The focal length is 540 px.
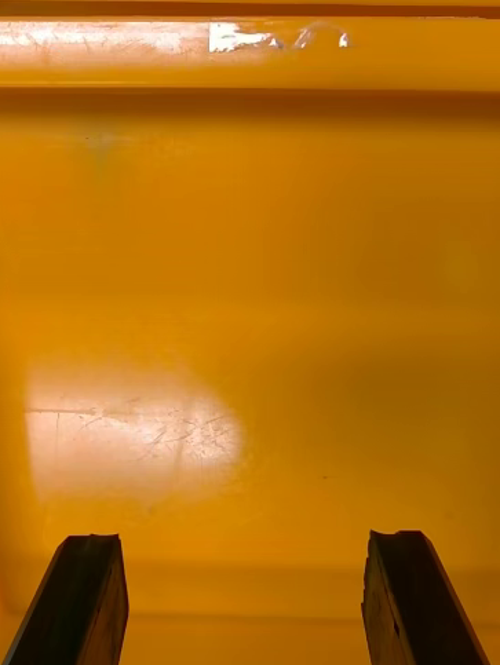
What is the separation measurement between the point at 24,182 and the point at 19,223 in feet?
0.054

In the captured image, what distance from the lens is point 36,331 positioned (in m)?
0.225

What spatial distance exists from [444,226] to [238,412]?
0.114 m

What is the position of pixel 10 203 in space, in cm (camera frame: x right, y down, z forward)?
(-9.1, -4.9, 20.0)

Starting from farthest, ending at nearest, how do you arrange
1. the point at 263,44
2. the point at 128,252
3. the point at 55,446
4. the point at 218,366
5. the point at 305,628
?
the point at 305,628, the point at 55,446, the point at 218,366, the point at 128,252, the point at 263,44

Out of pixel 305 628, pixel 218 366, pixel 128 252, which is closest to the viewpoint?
pixel 128 252

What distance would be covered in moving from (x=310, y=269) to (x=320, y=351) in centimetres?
3.7

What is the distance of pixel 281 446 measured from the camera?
0.812ft

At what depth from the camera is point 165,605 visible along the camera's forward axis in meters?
0.295

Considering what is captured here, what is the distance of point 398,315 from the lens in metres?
0.217

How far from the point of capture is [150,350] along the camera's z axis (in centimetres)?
22.7

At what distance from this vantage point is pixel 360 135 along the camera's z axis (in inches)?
7.33

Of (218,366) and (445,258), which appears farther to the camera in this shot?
(218,366)

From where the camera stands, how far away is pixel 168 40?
0.117m

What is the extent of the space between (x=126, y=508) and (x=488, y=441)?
0.171 m

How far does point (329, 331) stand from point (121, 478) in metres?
0.121

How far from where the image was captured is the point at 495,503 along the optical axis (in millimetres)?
259

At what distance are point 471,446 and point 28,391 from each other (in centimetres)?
19.8

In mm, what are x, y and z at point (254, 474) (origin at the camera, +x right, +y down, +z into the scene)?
(2, 65, 255)

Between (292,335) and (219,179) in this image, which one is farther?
(292,335)

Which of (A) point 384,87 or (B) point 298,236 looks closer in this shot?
(A) point 384,87

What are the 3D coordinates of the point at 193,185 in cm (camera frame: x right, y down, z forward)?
(-2.1, -5.4, 19.6)

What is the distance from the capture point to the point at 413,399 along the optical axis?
0.771ft
